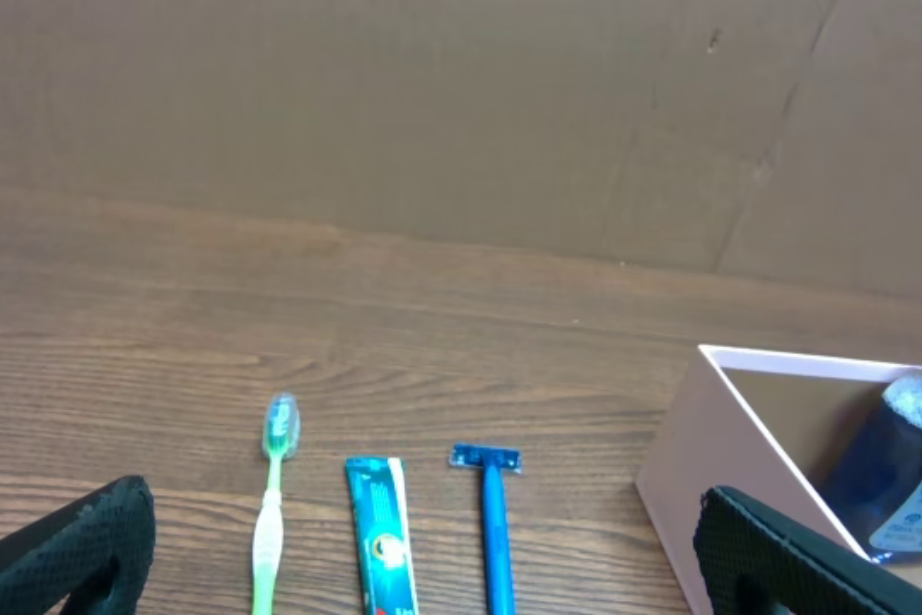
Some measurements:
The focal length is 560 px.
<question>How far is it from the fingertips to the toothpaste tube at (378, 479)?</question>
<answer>8.5 inches</answer>
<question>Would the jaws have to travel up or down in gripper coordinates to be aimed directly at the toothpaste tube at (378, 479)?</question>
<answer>down</answer>
